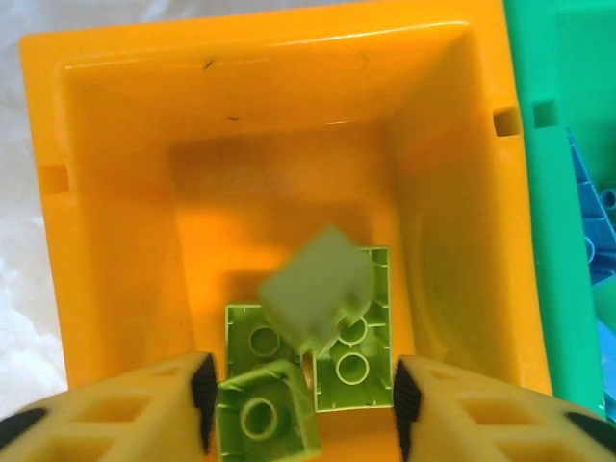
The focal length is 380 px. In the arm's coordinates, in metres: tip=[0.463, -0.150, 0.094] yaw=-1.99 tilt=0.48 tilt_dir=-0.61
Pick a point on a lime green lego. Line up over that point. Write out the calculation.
Lime green lego: at (266, 423)
Where the gripper would land: (287, 313)
Error right in the image ≈ -0.010 m
Error up in the image ≈ -0.033 m
Image right, in the arm's axes = (cos(yaw), sin(yaw)) = (cos(-1.99), sin(-1.99)) = (-0.407, -0.913)
Image up, in the arm's axes = (-sin(yaw), cos(yaw)) = (0.913, -0.407)
Move = error right × image right + error up × image up = -0.010 × (-0.407, -0.913) + (-0.033) × (0.913, -0.407) = (-0.026, 0.023) m
Target = tip + move = (0.463, -0.150) + (-0.026, 0.023) = (0.437, -0.127) m
Distance to move = √((-0.026)² + 0.023²) = 0.035 m
Lined up before moving (within 0.02 m)? 0.035 ≥ 0.02, so no
